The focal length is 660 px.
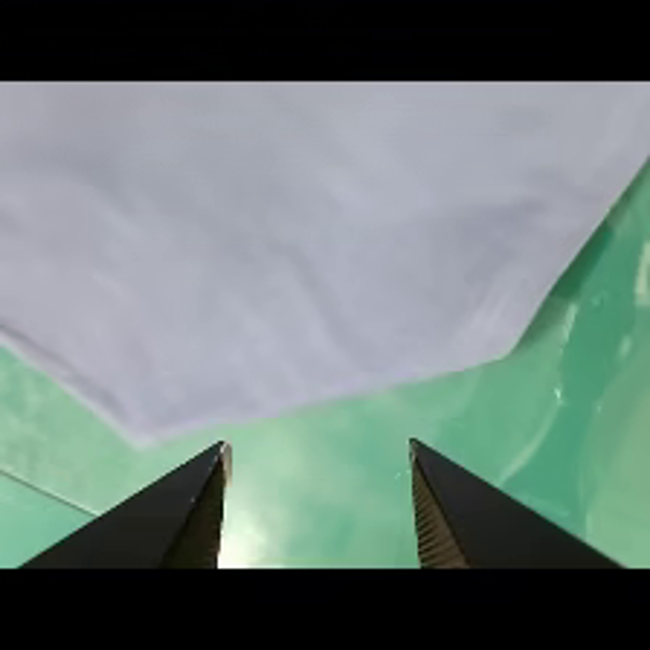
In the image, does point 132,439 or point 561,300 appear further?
point 132,439

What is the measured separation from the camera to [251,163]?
32.6cm

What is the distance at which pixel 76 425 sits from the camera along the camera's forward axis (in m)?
0.426

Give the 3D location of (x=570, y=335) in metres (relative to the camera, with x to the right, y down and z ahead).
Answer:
(0.130, -0.012, 0.301)

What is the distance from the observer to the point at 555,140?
27.6 cm

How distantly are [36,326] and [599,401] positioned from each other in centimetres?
31.7

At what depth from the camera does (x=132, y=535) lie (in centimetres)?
11.3

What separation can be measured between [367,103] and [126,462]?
0.850ft

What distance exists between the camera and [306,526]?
1.282 ft

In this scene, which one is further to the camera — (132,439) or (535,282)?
(132,439)

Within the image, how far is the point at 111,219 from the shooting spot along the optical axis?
0.365 metres

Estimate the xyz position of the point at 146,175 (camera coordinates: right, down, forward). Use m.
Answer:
(-0.071, -0.097, 0.349)

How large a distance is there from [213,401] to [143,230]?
10.3 cm

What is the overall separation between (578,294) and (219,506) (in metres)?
0.209

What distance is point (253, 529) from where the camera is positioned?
1.332 feet

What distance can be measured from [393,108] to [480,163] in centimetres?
4.6

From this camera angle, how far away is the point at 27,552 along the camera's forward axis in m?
0.493

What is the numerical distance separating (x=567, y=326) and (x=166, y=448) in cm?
23.6

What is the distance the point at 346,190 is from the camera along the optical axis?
0.315 meters

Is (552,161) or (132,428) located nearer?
(552,161)

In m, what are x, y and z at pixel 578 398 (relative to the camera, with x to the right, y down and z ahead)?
(0.138, 0.018, 0.309)
